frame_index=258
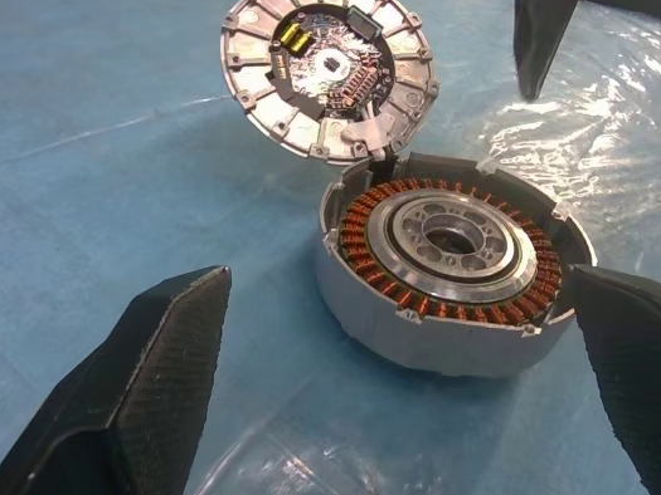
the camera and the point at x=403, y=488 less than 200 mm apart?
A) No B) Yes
B
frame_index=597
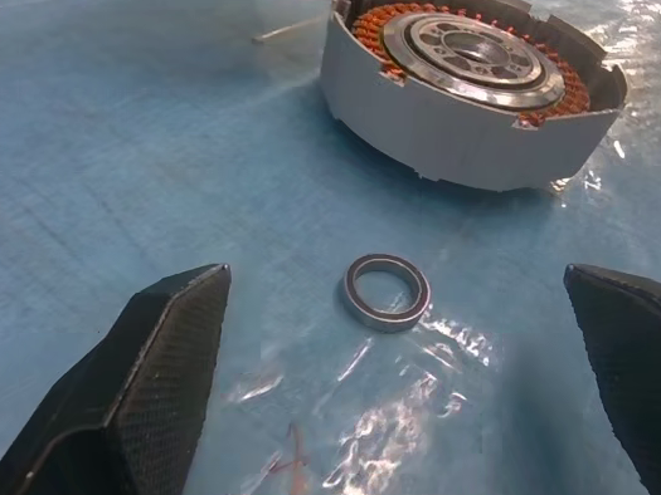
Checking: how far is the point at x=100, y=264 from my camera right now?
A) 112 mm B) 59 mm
A
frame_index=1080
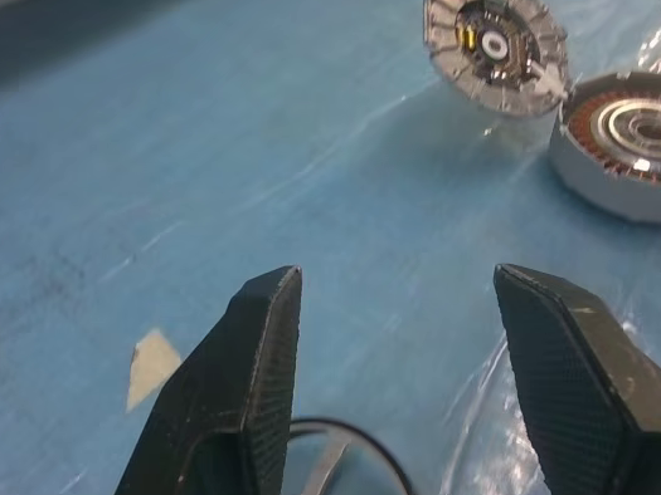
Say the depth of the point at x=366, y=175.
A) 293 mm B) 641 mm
A
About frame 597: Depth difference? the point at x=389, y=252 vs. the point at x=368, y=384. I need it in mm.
25 mm.
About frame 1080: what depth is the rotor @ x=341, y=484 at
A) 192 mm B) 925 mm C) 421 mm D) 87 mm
A
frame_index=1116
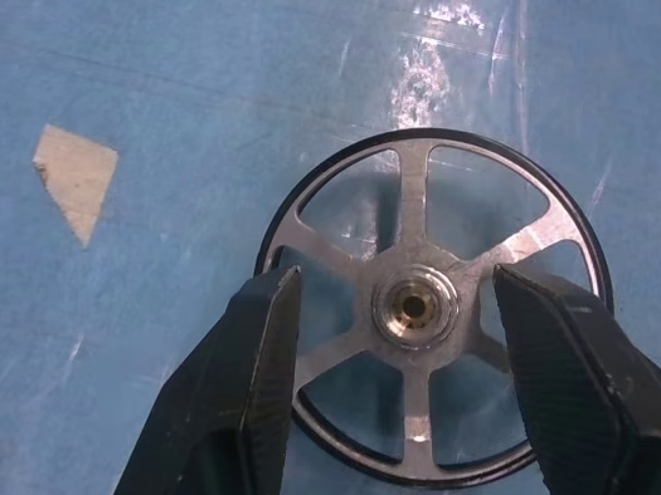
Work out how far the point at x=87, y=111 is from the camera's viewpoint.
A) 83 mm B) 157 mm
B
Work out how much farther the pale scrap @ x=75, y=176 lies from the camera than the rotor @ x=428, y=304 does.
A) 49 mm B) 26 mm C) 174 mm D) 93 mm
A
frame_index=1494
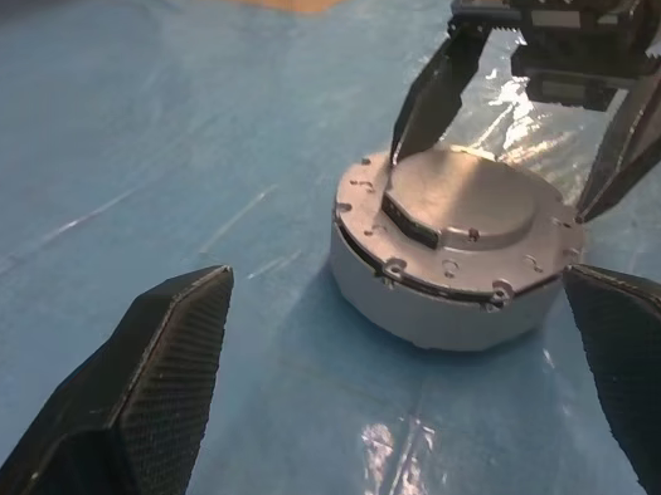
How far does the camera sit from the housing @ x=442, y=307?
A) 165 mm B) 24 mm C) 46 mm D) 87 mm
A
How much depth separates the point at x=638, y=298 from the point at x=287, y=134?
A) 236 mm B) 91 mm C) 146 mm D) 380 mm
A
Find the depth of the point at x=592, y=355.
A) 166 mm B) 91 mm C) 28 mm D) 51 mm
B
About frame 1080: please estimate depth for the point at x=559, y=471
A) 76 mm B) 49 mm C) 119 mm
A
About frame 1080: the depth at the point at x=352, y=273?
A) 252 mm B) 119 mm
A
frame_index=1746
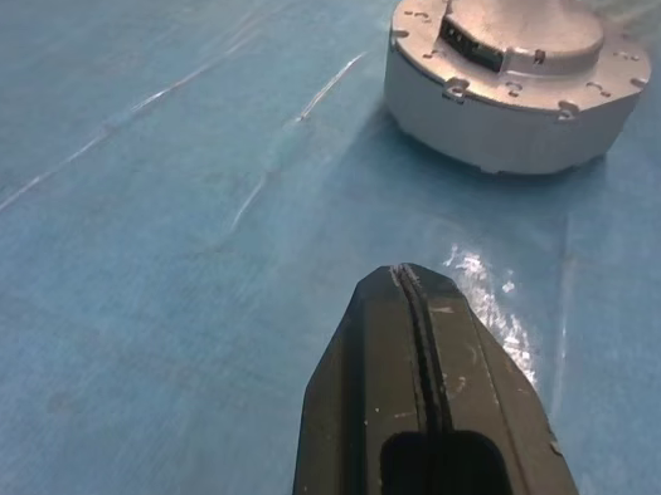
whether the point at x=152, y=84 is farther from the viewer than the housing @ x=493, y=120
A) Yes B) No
A
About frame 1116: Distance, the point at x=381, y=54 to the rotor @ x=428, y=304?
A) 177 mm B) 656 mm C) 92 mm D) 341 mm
C
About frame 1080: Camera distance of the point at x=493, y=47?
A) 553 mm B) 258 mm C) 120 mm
B
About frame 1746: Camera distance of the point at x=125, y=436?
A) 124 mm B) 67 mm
A
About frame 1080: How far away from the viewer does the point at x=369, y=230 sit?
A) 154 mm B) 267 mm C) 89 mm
B
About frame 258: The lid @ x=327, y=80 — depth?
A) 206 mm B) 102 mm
A
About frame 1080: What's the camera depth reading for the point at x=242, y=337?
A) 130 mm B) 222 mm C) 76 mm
C
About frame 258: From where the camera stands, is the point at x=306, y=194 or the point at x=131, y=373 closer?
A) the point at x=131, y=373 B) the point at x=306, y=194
A
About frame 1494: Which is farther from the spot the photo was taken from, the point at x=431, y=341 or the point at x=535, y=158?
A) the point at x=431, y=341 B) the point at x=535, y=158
B
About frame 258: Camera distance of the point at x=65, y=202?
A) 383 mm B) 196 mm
B
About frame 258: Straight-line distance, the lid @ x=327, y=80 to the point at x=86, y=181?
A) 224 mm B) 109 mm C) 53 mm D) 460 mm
B
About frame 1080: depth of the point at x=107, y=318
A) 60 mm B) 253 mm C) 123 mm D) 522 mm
B
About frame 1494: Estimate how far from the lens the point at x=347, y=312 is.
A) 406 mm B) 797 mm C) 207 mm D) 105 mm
C
